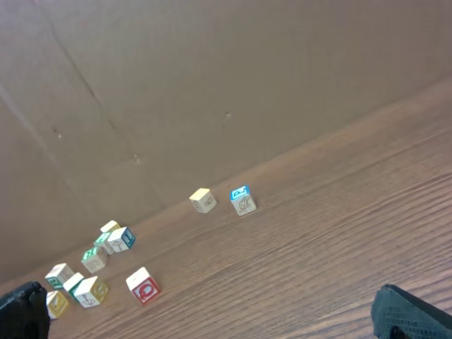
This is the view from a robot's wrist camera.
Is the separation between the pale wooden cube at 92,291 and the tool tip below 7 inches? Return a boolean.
false
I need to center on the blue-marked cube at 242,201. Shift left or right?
right
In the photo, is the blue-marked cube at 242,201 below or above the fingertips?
above
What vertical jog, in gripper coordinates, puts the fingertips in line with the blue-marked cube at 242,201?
down: 6.4 inches
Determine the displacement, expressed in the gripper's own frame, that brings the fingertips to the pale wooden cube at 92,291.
left: 7.2 inches, down: 10.5 inches, forward: 11.3 inches
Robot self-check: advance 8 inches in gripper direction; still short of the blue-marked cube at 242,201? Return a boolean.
true
